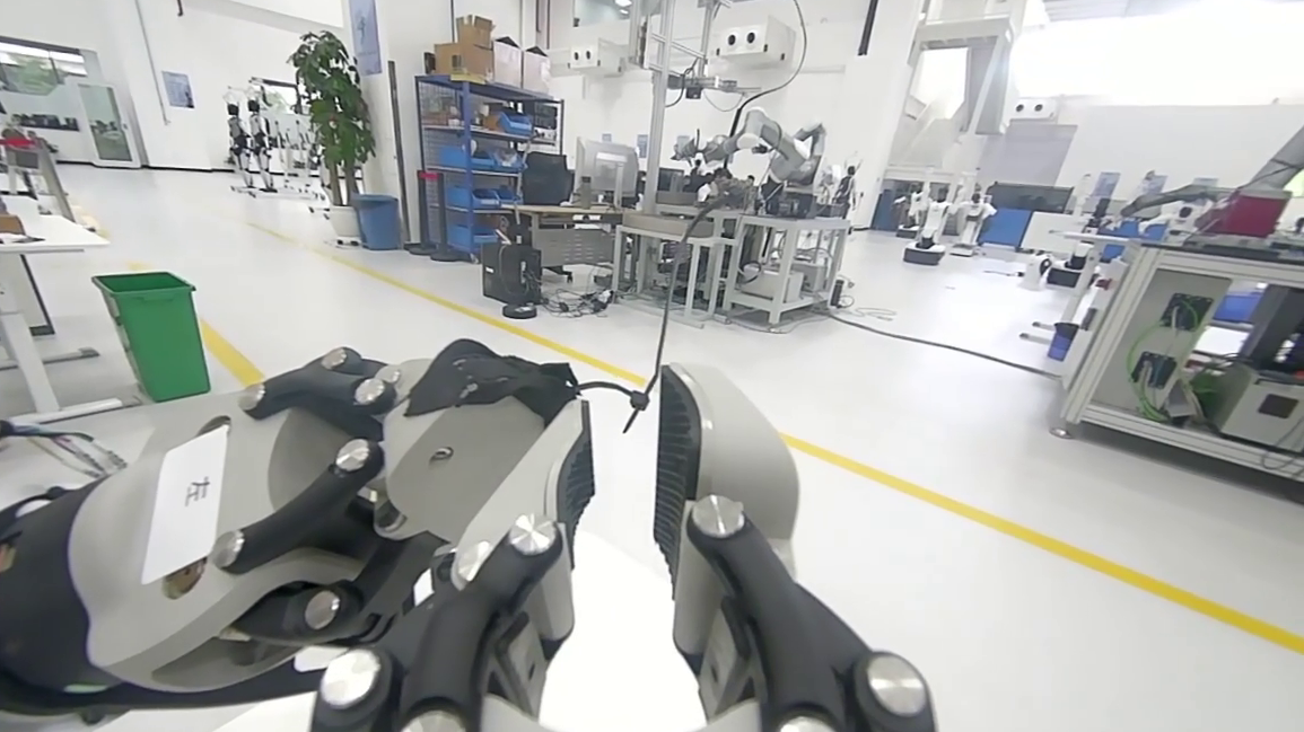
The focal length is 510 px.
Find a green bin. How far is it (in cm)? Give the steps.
Position in the image: (151, 328)
Opposite edges: (141, 272), (163, 401)
Apparent size = sqrt((163 - 141)^2 + (401 - 272)^2) = 131 px
Physical size ≈ 51.0 cm
Distance = focal length * physical size / apparent size = 510 * 51.0 / 131 = 198.5 cm
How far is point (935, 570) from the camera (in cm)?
154.7
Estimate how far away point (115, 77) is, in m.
5.640
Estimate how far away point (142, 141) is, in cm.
590.3
